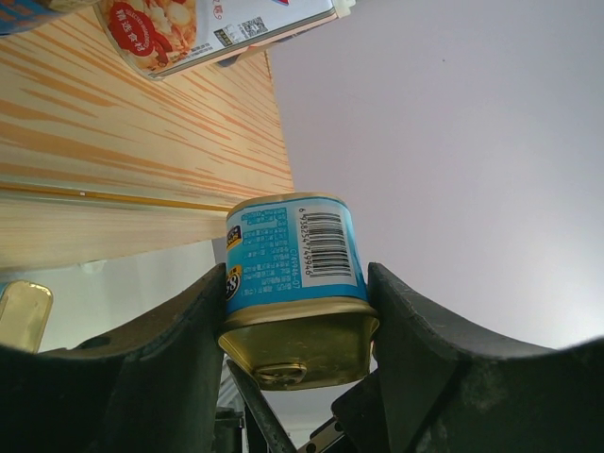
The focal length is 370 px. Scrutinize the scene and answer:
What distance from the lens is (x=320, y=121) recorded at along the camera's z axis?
0.817 m

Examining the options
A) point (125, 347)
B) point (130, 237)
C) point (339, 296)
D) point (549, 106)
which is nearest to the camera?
point (125, 347)

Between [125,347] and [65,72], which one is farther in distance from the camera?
[65,72]

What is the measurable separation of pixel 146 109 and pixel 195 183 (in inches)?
1.97

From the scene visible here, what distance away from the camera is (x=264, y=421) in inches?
6.00

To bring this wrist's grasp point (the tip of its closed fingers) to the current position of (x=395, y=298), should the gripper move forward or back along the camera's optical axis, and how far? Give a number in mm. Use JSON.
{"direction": "back", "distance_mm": 44}

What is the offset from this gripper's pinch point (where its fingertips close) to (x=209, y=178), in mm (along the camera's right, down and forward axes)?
(-62, -51, 95)

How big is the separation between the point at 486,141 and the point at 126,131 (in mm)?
728

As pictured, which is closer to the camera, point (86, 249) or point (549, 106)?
point (86, 249)

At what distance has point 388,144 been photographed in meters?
0.783

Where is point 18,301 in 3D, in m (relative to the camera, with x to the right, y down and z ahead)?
(-0.289, 0.075, 0.366)

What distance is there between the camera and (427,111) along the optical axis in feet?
2.492

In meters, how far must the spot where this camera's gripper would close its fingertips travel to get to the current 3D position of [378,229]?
0.669

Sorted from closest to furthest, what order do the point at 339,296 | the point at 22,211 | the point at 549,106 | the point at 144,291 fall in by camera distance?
the point at 339,296, the point at 22,211, the point at 144,291, the point at 549,106

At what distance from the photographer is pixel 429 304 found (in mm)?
100

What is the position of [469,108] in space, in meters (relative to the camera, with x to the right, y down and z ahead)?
(0.333, -0.241, 0.739)

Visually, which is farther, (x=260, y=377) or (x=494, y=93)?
(x=494, y=93)

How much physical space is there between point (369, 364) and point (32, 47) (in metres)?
0.179

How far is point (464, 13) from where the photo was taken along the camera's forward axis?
0.731 meters

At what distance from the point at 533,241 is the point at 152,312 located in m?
0.799

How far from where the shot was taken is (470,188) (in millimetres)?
747

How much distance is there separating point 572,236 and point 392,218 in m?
0.344

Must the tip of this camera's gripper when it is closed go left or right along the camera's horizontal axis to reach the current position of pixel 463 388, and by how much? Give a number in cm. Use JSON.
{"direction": "right", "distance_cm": 2.9}

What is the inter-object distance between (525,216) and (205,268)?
26.17 inches

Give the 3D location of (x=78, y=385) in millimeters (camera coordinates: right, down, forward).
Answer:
(-30, 21, 48)

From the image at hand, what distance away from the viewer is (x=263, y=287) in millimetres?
116

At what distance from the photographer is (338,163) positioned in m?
0.812
